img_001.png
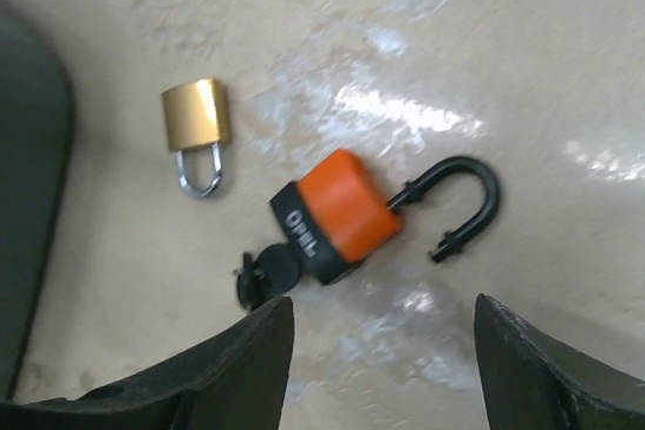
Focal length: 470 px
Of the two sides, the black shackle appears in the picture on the right.
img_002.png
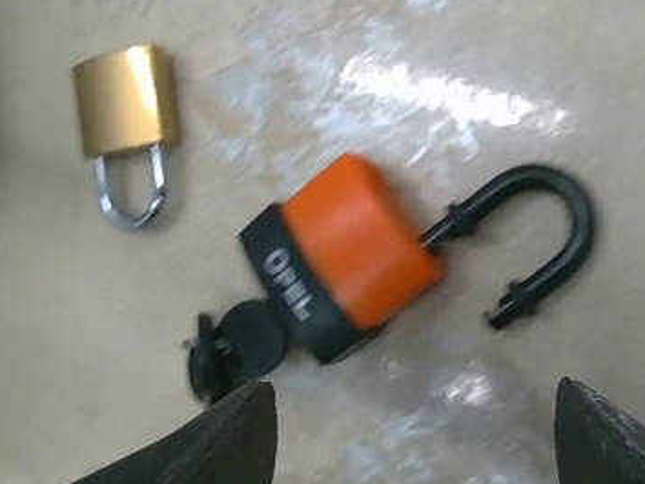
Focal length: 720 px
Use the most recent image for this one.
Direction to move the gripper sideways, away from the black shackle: left.
